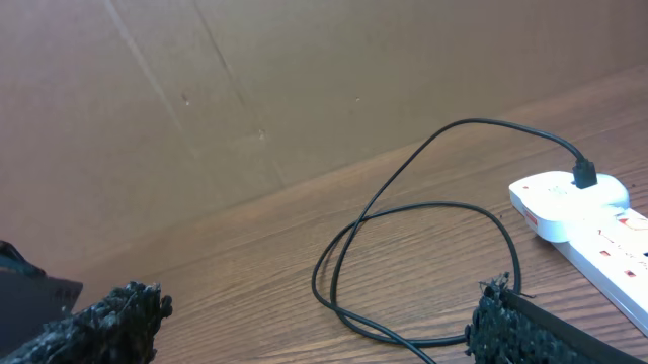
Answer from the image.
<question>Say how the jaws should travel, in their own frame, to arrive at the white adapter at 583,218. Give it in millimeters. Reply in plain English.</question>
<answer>Shift 205 millimetres right, 63 millimetres down and 150 millimetres forward.</answer>
